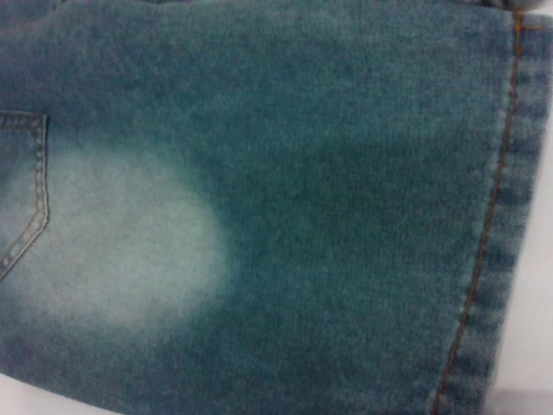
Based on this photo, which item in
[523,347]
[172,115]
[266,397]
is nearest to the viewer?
[523,347]

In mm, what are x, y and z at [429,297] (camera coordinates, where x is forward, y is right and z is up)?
(205, 58, -35)

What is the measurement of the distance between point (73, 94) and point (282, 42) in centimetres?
13.2

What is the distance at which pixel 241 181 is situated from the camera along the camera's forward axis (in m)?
0.252

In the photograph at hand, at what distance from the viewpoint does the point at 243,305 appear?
23.8cm

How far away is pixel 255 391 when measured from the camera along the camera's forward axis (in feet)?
0.743

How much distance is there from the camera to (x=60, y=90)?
11.80 inches

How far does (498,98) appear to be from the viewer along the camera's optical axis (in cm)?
20.7

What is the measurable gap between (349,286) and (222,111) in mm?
108

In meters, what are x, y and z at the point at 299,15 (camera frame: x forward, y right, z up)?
(0.234, 0.008, 0.086)

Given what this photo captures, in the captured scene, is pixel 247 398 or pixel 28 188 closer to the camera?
pixel 247 398

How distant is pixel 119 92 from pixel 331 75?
119 mm

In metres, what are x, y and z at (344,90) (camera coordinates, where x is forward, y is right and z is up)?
(0.234, 0.028, 0.053)

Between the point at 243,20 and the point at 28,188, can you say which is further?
the point at 28,188

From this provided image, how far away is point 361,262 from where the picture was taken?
220mm

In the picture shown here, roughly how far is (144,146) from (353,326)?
147mm

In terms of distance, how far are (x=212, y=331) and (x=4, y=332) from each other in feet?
0.436

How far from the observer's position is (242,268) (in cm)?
24.3

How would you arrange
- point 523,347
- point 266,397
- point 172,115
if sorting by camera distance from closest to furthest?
point 523,347 → point 266,397 → point 172,115

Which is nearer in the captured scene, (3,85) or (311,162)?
(311,162)

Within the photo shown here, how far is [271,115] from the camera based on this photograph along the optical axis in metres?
0.249

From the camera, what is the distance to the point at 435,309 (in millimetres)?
203

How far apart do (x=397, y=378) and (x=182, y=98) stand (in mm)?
169
